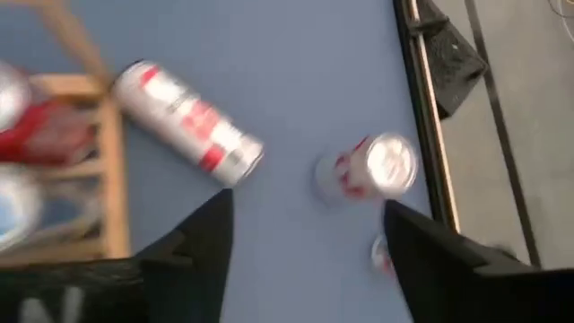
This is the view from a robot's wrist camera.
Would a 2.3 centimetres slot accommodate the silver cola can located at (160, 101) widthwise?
nope
